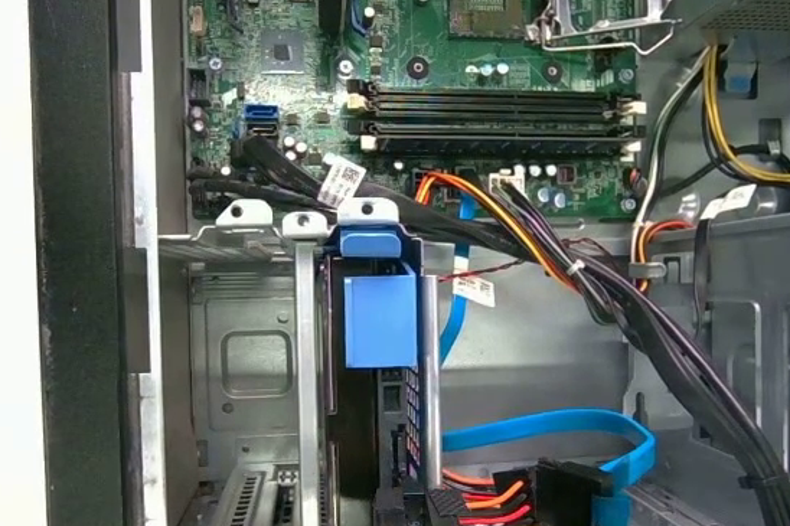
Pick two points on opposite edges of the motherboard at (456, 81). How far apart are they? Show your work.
Physical span ≈ 24.4 cm
Edge pixels: (186, 81), (635, 81)
Span in the image = 635 − 186 = 449 px
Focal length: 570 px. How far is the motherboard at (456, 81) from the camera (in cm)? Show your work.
Distance from the camera = focal length × physical span ÷ span in the image = 570 × 24.4 ÷ 449 = 31.0 cm
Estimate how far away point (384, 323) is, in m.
0.164
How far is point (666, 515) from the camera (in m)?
0.275
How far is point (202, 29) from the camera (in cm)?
29.0
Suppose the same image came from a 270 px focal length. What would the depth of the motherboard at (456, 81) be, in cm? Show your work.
Distance from the camera = focal length × physical span ÷ span in the image = 270 × 24.4 ÷ 449 = 14.7 cm
